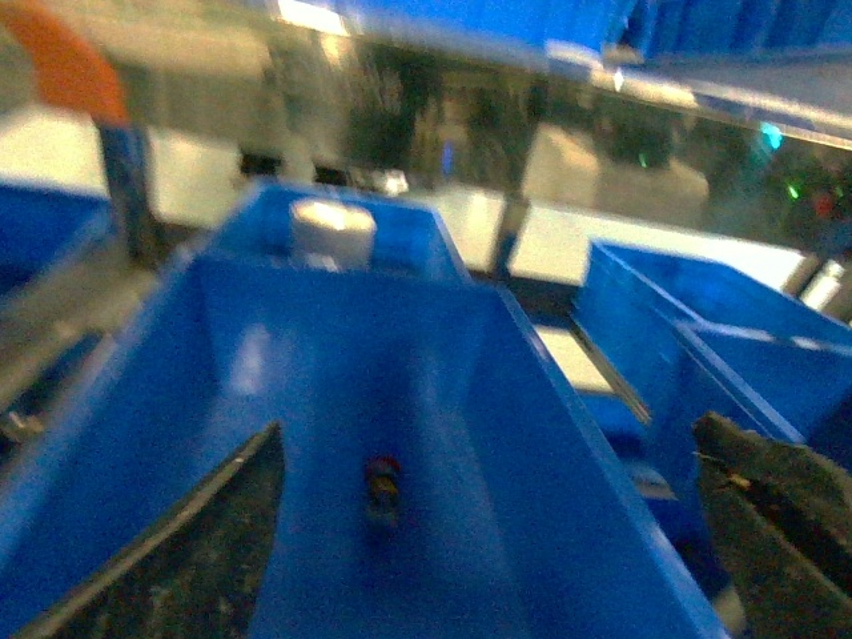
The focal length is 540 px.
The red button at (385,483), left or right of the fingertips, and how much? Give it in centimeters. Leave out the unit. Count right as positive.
-5.5
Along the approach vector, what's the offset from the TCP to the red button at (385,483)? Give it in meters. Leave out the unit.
0.280
